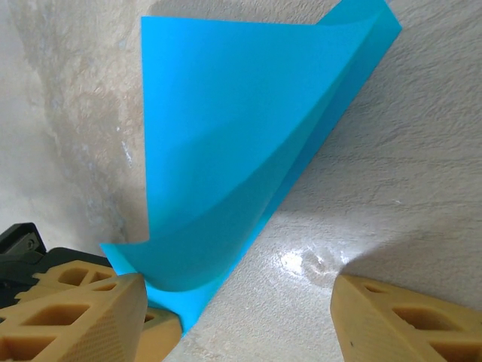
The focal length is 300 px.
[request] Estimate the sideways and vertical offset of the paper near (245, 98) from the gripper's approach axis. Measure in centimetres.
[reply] 0.1 centimetres right, 5.4 centimetres up
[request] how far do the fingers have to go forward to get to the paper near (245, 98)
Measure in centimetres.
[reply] 2.1 centimetres
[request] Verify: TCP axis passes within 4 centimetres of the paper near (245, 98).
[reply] no
